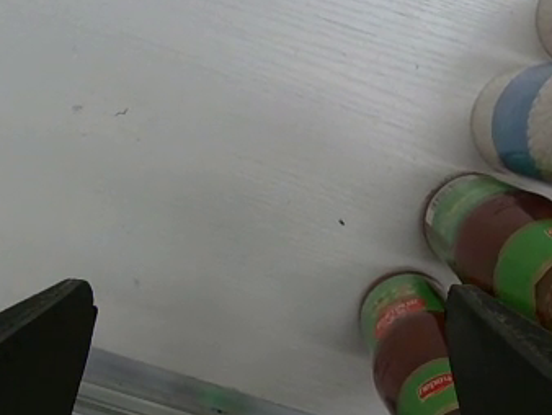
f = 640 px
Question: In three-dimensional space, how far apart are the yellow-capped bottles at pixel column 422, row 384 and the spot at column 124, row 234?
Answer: About 20.3 centimeters

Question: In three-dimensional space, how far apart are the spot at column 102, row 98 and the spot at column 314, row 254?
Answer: About 14.8 centimeters

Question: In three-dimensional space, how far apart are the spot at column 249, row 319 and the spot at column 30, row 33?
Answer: About 20.2 centimeters

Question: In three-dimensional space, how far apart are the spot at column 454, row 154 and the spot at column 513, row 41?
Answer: About 6.8 centimeters

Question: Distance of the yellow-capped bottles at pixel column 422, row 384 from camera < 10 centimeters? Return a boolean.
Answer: False

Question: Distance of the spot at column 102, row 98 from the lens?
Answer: About 36.1 centimeters

